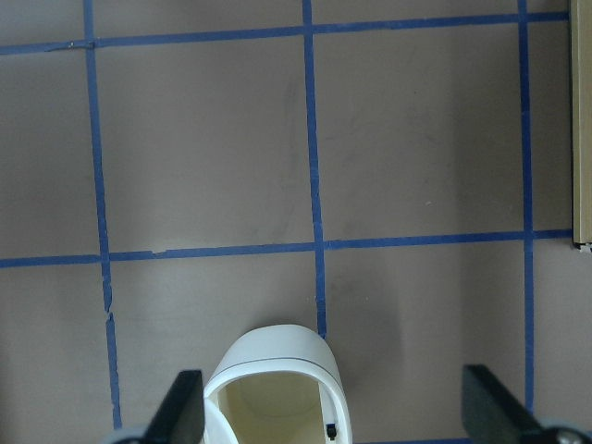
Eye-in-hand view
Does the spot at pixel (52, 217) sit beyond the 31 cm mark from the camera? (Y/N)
Y
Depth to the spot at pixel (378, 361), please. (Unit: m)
0.489
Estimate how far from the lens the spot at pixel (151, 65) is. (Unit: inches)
18.4
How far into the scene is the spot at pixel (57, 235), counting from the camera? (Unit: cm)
48.2
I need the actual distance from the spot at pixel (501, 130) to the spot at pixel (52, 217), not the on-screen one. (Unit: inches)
20.1
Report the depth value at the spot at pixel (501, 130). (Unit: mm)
469
